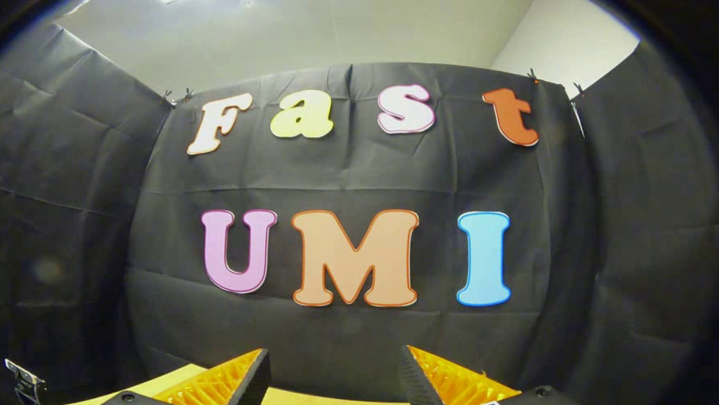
The extra depth of point column 172, row 144 over point column 354, row 397 is 32 centimeters.
The distance between the camera and point column 279, row 171 comes out to 79 centimeters.
The range from the camera to point column 494, row 274 is 63 centimeters.
Of point column 398, row 282 and point column 358, row 131, the camera is farther from point column 358, row 131.
The distance from the camera to point column 223, row 101 is 92 centimeters.
